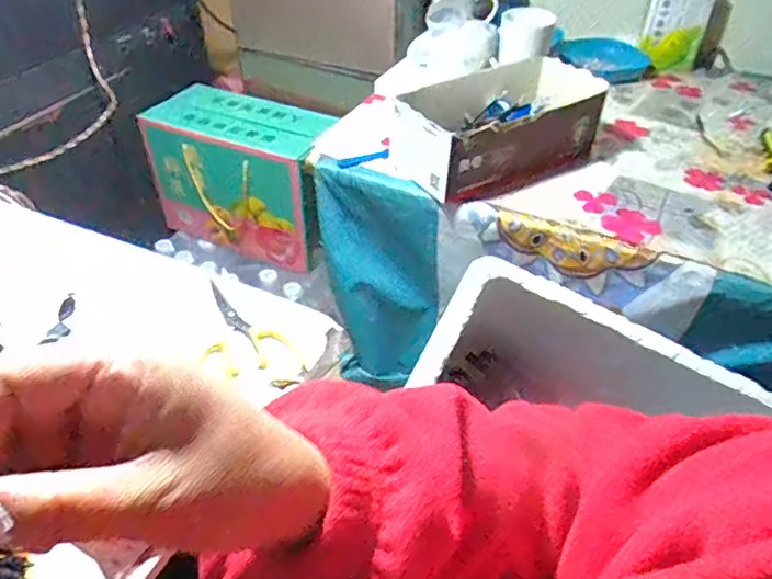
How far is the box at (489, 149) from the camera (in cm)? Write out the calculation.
Opposite edges: (391, 154), (608, 92)
Real size ≈ 29.5 cm
Size in pixels = √((608 - 391)² + (154 - 92)²) = 226 px
Focal length ≈ 620 px
Depth = focal length · real size / size in pixels = 620 · 29.5 / 226 = 80.9 cm
